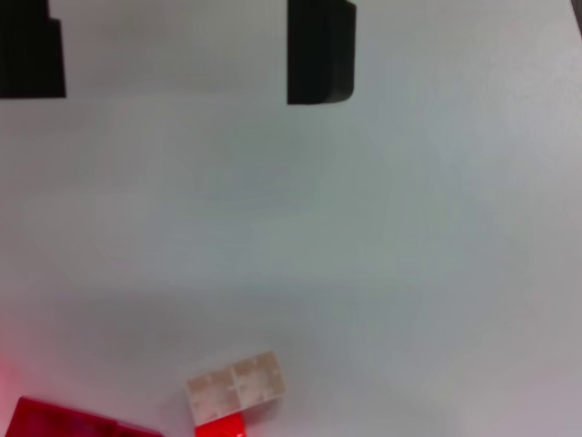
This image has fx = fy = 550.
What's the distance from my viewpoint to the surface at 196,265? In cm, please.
The distance from the camera to the surface at 196,265 is 20.9 cm.

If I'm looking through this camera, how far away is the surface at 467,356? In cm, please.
In this image, the depth of the surface at 467,356 is roughly 20.4 cm.

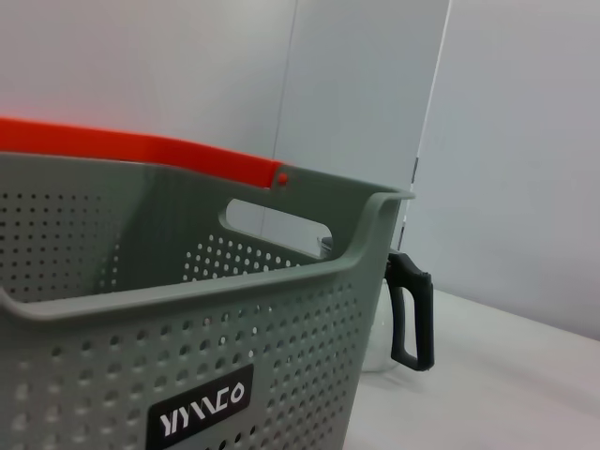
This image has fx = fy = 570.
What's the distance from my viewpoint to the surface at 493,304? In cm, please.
The distance from the camera to the surface at 493,304 is 90.7 cm.

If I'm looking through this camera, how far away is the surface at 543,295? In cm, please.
In this image, the depth of the surface at 543,295 is roughly 86.7 cm.

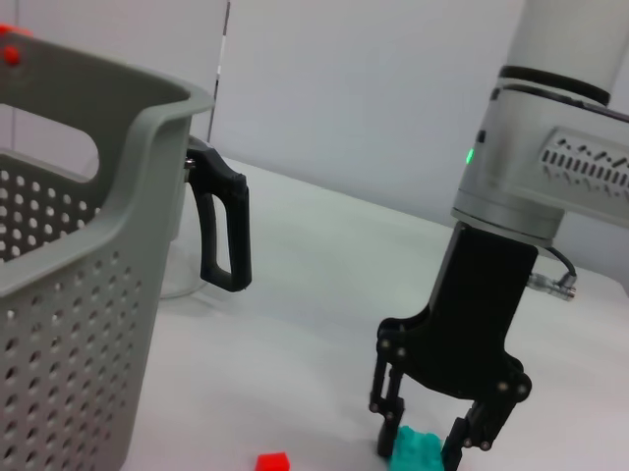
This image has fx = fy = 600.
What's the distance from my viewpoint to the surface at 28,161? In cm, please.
The distance from the camera to the surface at 28,161 is 31.7 cm.

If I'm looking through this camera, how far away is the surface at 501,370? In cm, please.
In this image, the depth of the surface at 501,370 is roughly 30.8 cm.

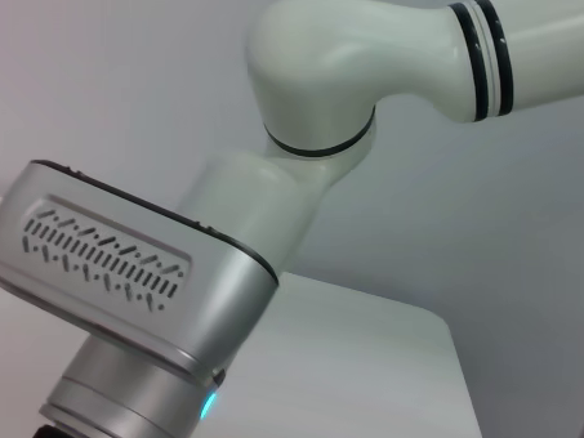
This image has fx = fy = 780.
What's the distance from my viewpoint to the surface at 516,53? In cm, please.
The distance from the camera to the surface at 516,53 is 35.2 cm.

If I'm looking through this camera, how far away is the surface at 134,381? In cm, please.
In this image, the depth of the surface at 134,381 is roughly 31.3 cm.

